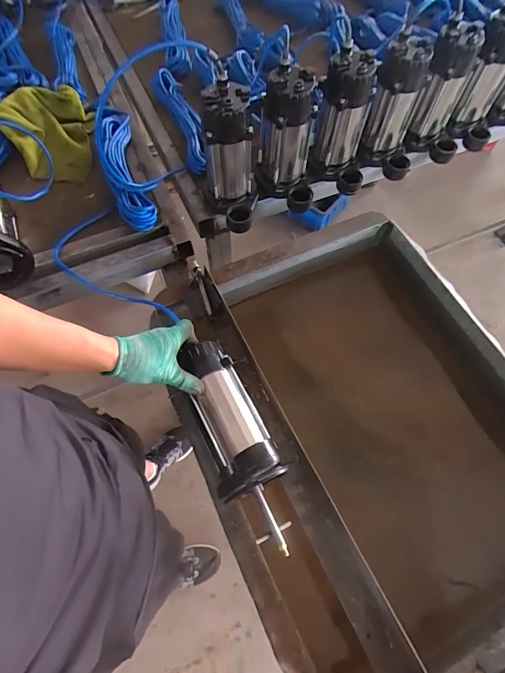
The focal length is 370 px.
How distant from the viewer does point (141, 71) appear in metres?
1.050

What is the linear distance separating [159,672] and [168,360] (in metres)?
1.120

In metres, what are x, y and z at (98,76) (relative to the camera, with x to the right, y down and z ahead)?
(-0.447, -0.754, 1.081)

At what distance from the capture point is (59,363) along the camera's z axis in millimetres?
468

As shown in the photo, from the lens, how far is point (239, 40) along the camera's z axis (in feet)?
3.867

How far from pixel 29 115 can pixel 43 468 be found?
1.002 metres

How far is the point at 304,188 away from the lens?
33.11 inches

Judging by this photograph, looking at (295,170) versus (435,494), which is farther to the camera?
(295,170)

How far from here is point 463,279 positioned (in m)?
1.819

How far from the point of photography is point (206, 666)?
43.72 inches

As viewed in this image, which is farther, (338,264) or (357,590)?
(338,264)

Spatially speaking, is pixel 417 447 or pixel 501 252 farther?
pixel 501 252

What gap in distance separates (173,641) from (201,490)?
1.436 feet

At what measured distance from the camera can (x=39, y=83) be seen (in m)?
0.995

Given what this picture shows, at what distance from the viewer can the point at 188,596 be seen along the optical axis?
48.00 inches

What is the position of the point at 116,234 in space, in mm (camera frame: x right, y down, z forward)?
(-304, -229, 833)

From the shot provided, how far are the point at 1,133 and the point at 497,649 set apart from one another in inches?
53.93

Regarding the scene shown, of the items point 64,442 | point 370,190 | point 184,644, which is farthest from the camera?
point 370,190

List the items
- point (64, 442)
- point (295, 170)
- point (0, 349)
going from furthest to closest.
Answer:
1. point (295, 170)
2. point (0, 349)
3. point (64, 442)

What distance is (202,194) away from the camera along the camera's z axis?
873 millimetres

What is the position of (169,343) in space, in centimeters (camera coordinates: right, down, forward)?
(-12.1, 1.0, 54.2)

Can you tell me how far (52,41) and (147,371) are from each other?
125.2 centimetres

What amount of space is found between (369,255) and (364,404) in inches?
14.23
